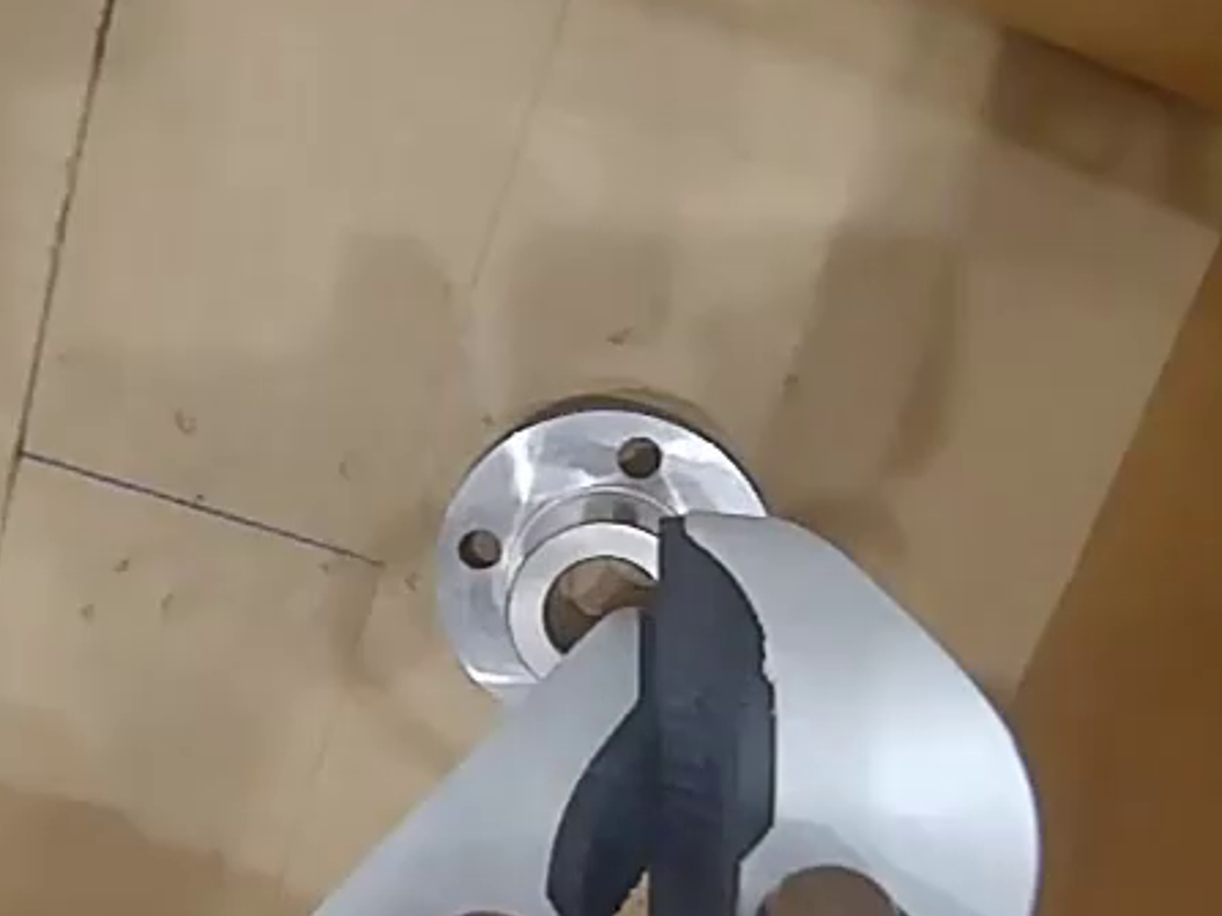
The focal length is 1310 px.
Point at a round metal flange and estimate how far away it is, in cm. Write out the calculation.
Position in the image: (545, 531)
Edges: (440, 618), (695, 429)
Size in the image = sqrt((695 - 440)^2 + (618 - 429)^2) = 317 px
Actual size: about 5.1 cm
Depth = focal length * actual size / size in the image = 1310 * 5.1 / 317 = 21.1 cm
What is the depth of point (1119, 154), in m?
0.201
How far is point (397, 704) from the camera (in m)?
0.230
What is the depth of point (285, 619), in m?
0.223
